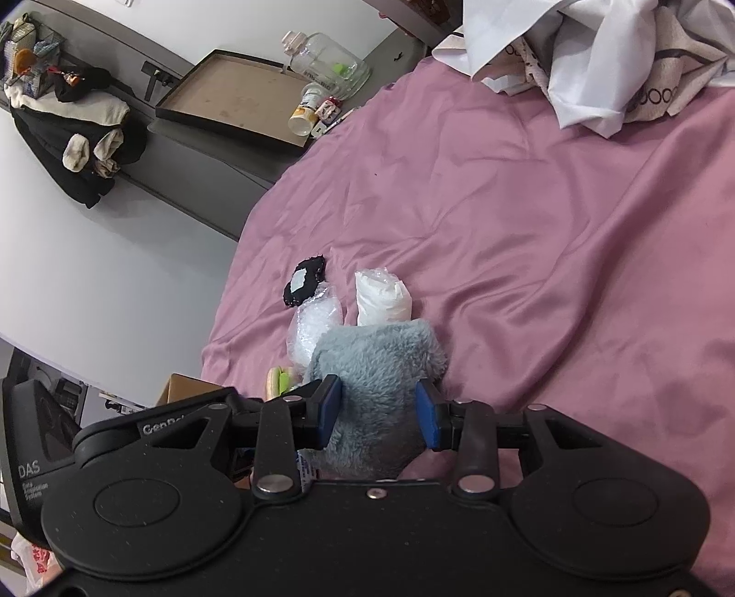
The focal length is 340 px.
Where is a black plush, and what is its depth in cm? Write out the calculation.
Pixel: (315, 266)
Endpoints: (286, 306), (322, 256)
Span in the image = sqrt((322 - 286)^2 + (306 - 256)^2) = 62 px
Physical span: about 6.7 cm
Depth = focal length * physical span / span in the image = 340 * 6.7 / 62 = 36.7 cm
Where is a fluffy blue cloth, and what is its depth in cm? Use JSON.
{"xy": [379, 363], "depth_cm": 14.0}
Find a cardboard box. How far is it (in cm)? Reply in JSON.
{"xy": [179, 386], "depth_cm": 33.3}
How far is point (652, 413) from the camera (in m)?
0.10
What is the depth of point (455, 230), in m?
0.23
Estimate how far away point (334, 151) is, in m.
0.48
